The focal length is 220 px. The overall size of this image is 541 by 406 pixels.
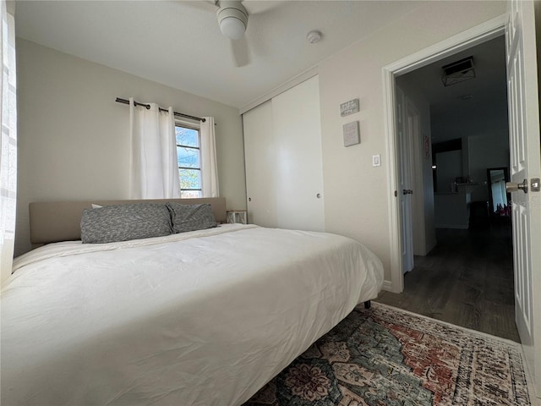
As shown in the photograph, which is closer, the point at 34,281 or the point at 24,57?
the point at 34,281

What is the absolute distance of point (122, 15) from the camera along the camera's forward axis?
6.02ft

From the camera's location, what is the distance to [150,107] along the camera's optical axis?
2750mm

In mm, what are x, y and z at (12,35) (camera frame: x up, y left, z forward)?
(1053, 1629, 1366)

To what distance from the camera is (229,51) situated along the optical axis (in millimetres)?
2311

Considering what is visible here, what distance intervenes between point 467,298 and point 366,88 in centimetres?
215

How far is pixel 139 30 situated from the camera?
1.99m

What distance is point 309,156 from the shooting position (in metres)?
2.82

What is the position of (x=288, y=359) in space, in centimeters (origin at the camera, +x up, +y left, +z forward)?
(-70, -8, 97)

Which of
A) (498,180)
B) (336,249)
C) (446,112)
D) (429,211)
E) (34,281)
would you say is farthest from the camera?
(498,180)

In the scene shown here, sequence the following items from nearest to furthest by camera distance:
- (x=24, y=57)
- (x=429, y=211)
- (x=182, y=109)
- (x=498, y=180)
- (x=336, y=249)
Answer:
(x=336, y=249) < (x=24, y=57) < (x=182, y=109) < (x=429, y=211) < (x=498, y=180)

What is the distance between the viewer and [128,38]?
2092 millimetres

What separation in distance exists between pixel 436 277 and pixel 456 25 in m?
2.34

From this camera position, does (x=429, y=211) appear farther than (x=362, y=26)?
Yes

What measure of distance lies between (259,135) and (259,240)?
2.37 meters

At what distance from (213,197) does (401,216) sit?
240 centimetres

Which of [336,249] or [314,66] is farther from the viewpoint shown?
[314,66]

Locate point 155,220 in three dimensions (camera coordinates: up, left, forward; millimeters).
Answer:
(-164, 1091, 2047)

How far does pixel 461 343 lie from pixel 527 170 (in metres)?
1.07

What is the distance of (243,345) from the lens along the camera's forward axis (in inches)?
32.0

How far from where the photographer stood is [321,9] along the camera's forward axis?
185cm

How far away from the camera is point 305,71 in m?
2.75

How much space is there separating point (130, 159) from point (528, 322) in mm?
3489
